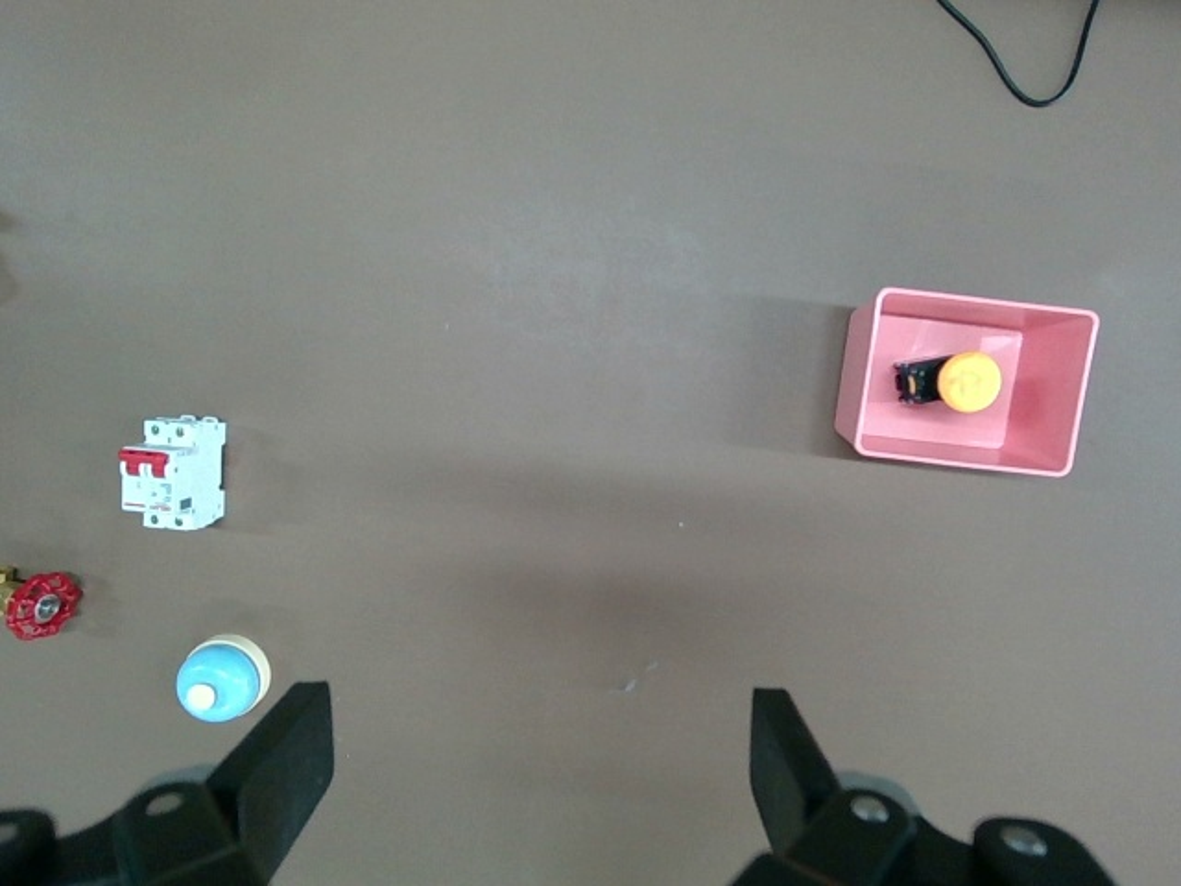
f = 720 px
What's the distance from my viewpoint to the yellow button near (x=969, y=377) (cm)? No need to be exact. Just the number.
45
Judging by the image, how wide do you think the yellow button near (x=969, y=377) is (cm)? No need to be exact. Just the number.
4
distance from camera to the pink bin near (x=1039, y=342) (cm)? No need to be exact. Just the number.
50
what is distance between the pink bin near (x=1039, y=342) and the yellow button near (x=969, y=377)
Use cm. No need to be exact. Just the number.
10
